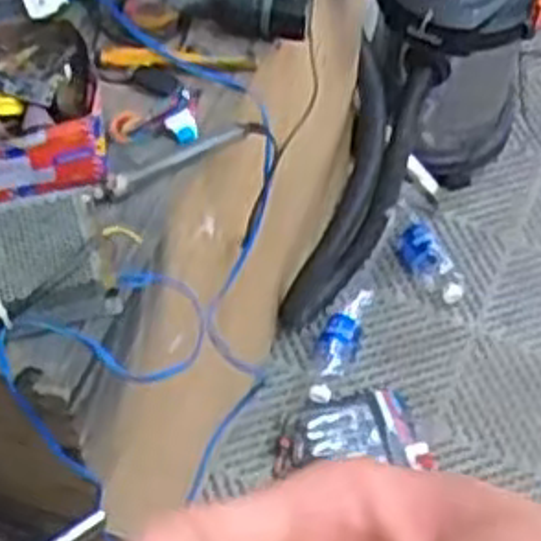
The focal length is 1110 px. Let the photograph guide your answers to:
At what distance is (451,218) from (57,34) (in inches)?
37.95

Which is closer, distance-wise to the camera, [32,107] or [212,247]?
[32,107]

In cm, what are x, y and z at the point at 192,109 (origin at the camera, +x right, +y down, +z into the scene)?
(-7.8, -16.1, 110.2)

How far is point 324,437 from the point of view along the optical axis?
1.65 m

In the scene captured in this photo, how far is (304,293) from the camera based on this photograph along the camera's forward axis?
1777 millimetres

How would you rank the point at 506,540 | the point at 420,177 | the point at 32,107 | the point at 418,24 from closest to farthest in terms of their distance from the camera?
the point at 506,540 → the point at 32,107 → the point at 418,24 → the point at 420,177

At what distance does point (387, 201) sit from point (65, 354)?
0.99 m

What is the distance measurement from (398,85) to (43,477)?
3.037ft

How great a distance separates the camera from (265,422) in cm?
165.9

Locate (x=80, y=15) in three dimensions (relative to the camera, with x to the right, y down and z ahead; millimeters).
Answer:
(-204, -272, 1176)

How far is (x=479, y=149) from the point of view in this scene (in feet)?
6.29

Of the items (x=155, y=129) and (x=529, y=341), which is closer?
(x=155, y=129)

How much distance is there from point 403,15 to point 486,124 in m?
0.31

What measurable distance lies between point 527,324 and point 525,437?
19.8cm

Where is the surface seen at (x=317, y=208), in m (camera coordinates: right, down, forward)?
(0.074, -0.098, 1.763)

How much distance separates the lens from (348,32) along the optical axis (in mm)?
1442

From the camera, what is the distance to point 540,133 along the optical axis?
2.04m

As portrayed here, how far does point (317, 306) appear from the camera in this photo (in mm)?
1776

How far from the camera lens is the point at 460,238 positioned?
1.87 meters

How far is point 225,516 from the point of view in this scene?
0.26m

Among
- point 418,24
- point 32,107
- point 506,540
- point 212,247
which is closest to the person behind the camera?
point 506,540

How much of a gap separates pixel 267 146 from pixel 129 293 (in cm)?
25.0

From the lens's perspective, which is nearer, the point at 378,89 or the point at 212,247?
the point at 212,247
